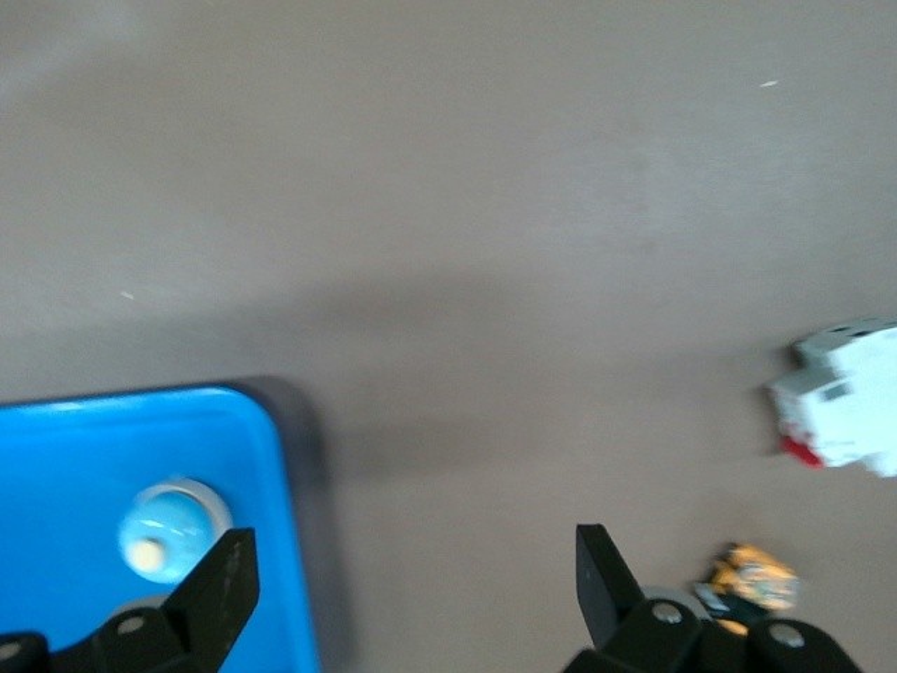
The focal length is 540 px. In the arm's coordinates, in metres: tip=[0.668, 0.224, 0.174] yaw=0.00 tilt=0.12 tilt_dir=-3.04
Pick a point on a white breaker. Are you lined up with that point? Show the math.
White breaker: pixel (841, 407)
Going straight down, the gripper lands at: (465, 398)
Gap right in the picture ≈ 0.204 m
Gap up in the picture ≈ 0.005 m
Picture right, in the arm's axes = (cos(yaw), sin(yaw)) = (cos(0.00), sin(0.00)) = (1.000, 0.000)
Picture up, in the arm's axes = (-sin(yaw), cos(yaw)) = (0.000, 1.000)
Move = gap right · picture right + gap up · picture up = 0.204 · (1.000, 0.000) + 0.005 · (0.000, 1.000) = (0.204, 0.005) m
Target = tip + move = (0.668, 0.224) + (0.204, 0.005) = (0.872, 0.229) m
Distance to move = √(0.204² + 0.005²) = 0.204 m
Lined up (within 0.02 m)? 0.204 ≥ 0.02, so no
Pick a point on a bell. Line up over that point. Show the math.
Bell: pixel (168, 525)
Going straight down, the gripper lands at: (465, 398)
Gap right in the picture ≈ -0.180 m
Gap up in the picture ≈ -0.074 m
Picture right, in the arm's axes = (cos(yaw), sin(yaw)) = (cos(0.00), sin(0.00)) = (1.000, 0.000)
Picture up, in the arm's axes = (-sin(yaw), cos(yaw)) = (0.000, 1.000)
Move = gap right · picture right + gap up · picture up = -0.180 · (1.000, 0.000) + (-0.074) · (0.000, 1.000) = (-0.180, -0.074) m
Target = tip + move = (0.668, 0.224) + (-0.180, -0.074) = (0.488, 0.150) m
Distance to move = √((-0.180)² + (-0.074)²) = 0.195 m
Lined up before moving (within 0.02 m)? 0.195 ≥ 0.02, so no
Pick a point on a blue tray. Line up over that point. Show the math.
Blue tray: pixel (84, 463)
Going straight down, the gripper lands at: (465, 398)
Gap right in the picture ≈ -0.261 m
Gap up in the picture ≈ -0.049 m
Picture right, in the arm's axes = (cos(yaw), sin(yaw)) = (cos(0.00), sin(0.00)) = (1.000, 0.000)
Picture up, in the arm's axes = (-sin(yaw), cos(yaw)) = (0.000, 1.000)
Move = gap right · picture right + gap up · picture up = -0.261 · (1.000, 0.000) + (-0.049) · (0.000, 1.000) = (-0.261, -0.049) m
Target = tip + move = (0.668, 0.224) + (-0.261, -0.049) = (0.407, 0.175) m
Distance to move = √((-0.261)² + (-0.049)²) = 0.266 m
Lined up before moving (within 0.02 m)? 0.266 ≥ 0.02, so no
